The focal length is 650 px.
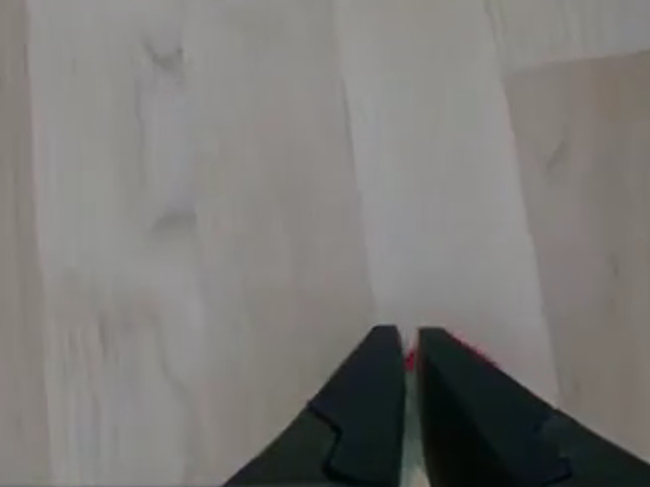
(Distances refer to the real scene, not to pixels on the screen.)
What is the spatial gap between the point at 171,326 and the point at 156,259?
20 millimetres

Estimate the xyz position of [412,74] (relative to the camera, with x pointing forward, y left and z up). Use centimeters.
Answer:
(18.6, -2.5, 4.9)

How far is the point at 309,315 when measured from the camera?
0.583 feet

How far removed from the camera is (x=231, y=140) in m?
0.187

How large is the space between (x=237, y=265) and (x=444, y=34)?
89 millimetres

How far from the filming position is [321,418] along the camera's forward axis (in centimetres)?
7.2

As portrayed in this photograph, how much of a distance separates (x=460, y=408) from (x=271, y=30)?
144mm

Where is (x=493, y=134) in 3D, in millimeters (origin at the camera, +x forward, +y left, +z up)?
(181, -48, 31)

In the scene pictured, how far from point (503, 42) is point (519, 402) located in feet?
0.450

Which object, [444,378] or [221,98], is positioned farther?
[221,98]

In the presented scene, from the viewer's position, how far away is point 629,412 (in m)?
0.168

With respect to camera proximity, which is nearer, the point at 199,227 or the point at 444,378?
the point at 444,378

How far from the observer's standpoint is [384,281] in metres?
0.178

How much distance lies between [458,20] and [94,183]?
115 millimetres

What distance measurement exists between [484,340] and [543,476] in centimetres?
11.7

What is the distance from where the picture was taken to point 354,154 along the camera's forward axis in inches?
7.22

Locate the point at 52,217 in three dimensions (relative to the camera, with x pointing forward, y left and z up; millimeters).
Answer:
(187, 77, 7)

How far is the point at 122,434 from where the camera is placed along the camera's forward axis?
17.7 cm

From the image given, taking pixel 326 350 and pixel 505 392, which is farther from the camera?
pixel 326 350

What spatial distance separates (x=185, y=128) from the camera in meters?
0.188

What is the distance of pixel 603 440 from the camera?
6.6 cm
